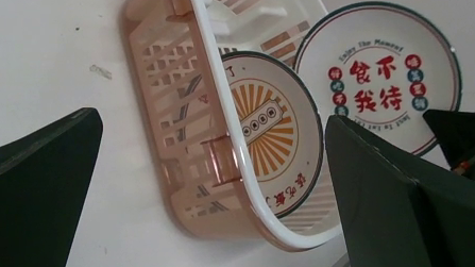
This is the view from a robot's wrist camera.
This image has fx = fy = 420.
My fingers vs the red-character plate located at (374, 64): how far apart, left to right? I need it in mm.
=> Right: 185mm.
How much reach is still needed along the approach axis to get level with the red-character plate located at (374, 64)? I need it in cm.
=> 25.4cm.
